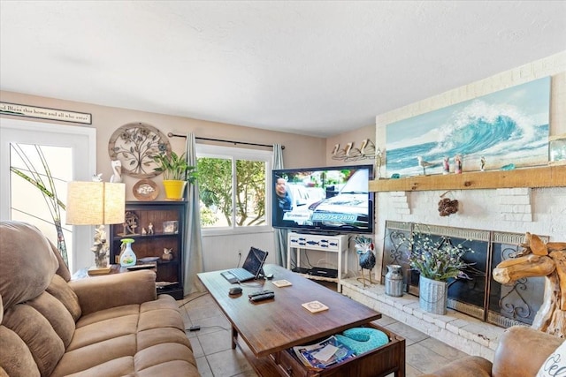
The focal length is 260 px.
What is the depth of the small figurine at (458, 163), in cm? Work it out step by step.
Edges: (458, 154), (458, 173)
Actual span: about 17.2 cm
Apparent span = 173 - 154 = 19 px
Depth = focal length * actual span / apparent span = 260 * 17.2 / 19 = 235.4 cm
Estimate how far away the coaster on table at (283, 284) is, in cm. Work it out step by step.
Edges: (274, 285), (291, 282)
Actual span: about 13.3 cm
Apparent span = sqrt((291 - 274)^2 + (285 - 282)^2) = 17 px
Depth = focal length * actual span / apparent span = 260 * 13.3 / 17 = 203.4 cm
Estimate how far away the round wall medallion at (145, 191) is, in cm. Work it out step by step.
Edges: (132, 190), (159, 190)
Actual span: about 31.9 cm
Apparent span = 159 - 132 = 27 px
Depth = focal length * actual span / apparent span = 260 * 31.9 / 27 = 307.2 cm
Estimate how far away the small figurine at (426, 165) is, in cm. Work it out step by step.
Edges: (417, 156), (432, 166)
Actual span: about 17.9 cm
Apparent span = sqrt((432 - 417)^2 + (166 - 156)^2) = 18 px
Depth = focal length * actual span / apparent span = 260 * 17.9 / 18 = 258.6 cm
